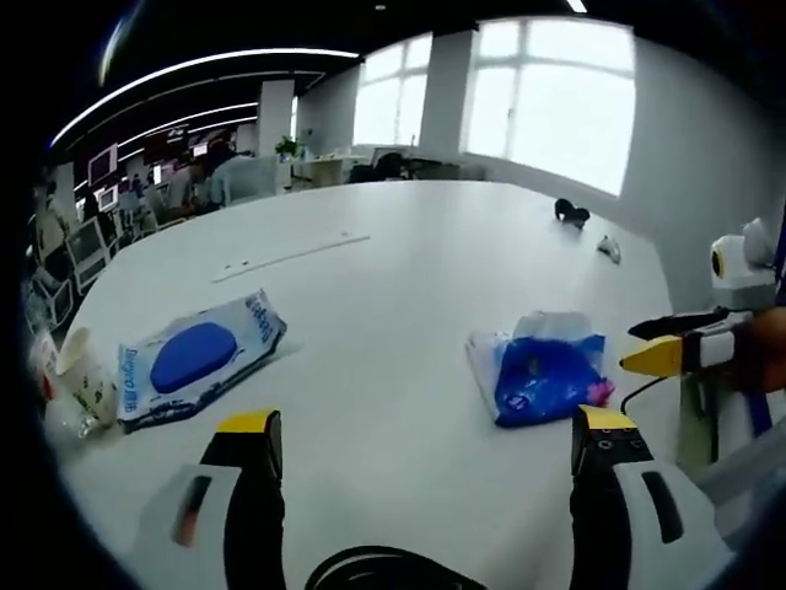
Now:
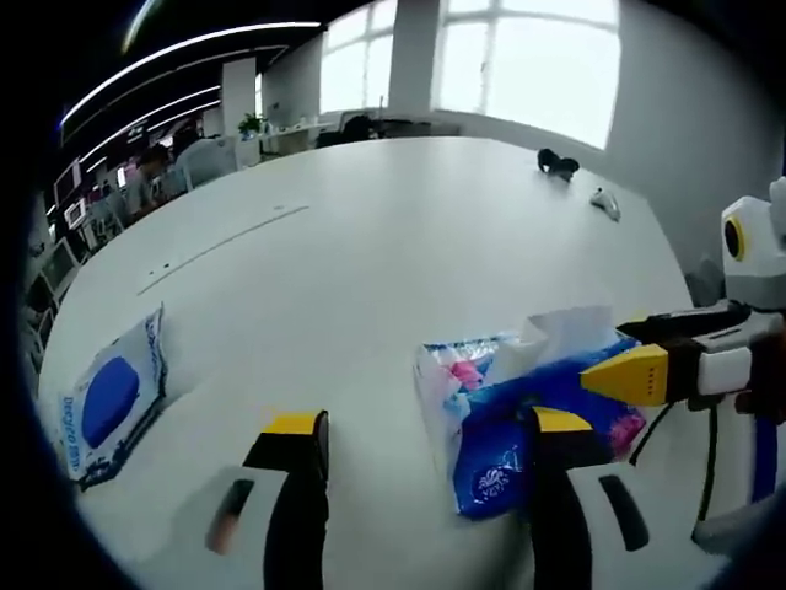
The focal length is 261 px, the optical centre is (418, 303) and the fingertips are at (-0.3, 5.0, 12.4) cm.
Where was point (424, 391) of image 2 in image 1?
[474, 357]
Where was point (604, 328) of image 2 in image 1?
[587, 327]
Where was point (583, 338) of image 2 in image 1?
[569, 331]
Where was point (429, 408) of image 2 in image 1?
[477, 366]
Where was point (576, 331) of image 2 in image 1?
[567, 325]
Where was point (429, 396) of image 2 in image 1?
[478, 359]
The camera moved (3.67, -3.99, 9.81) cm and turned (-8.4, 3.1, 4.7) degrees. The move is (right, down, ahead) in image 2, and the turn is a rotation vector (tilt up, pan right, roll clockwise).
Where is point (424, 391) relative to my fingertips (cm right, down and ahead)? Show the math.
Match in image 1: (474, 357)
Lens distortion: small
With the camera's turn undone = (474, 357) rotated by (8.4, -3.1, -4.7) degrees = (461, 314)
Shift in y = 314 - 391 = -77 px
Pixels from centre = 314 - 303 = 11 px
Depth = (focal length * move down - pixels from centre * move ahead) / shift = (261 * (-3.99) - 11 * 9.81) / (-77) = (-1041.39 - 107.91) / (-77) = -1149.3 / (-77) = 14.9 cm
Right of the camera: about 0.3 cm
Down from the camera: about 5.2 cm
Offset = (right, down, depth) - fingertips = (0.3, 5.2, 14.9) - (-0.3, 5.0, 12.4) = (0.6, 0.2, 2.5) cm
If I closed now, would that point be between the fingertips? no
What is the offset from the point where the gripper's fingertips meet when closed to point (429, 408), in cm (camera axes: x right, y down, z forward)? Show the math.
Match in image 1: (477, 366)
Lens distortion: small
With the camera's turn undone = (477, 366) rotated by (8.4, -3.1, -4.7) degrees = (464, 322)
Shift in y = 322 - 408 = -86 px
Pixels from centre = 322 - 303 = 19 px
Depth = (focal length * move down - pixels from centre * move ahead) / shift = (261 * (-3.99) - 19 * 9.81) / (-86) = (-1041.39 - 186.39) / (-86) = -1227.78 / (-86) = 14.3 cm
Right of the camera: about 0.6 cm
Down from the camera: about 6.1 cm
Offset = (right, down, depth) - fingertips = (0.6, 6.1, 14.3) - (-0.3, 5.0, 12.4) = (0.9, 1.1, 1.9) cm
If I closed now, would that point be between the fingertips? no
